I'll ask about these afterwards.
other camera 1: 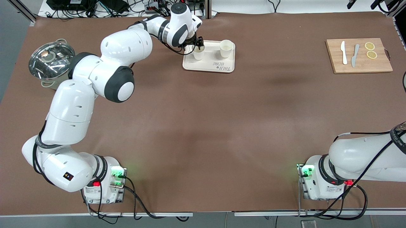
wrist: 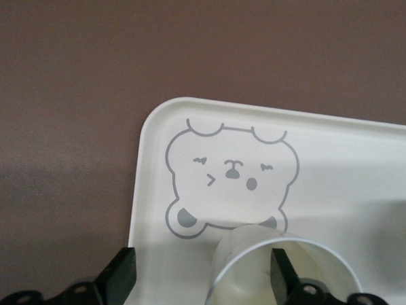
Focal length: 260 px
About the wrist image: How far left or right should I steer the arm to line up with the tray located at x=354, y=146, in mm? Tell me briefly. It comes to 119 millimeters to the right.
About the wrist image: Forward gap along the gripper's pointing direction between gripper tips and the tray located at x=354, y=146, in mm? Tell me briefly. About 54 millimeters, forward only.
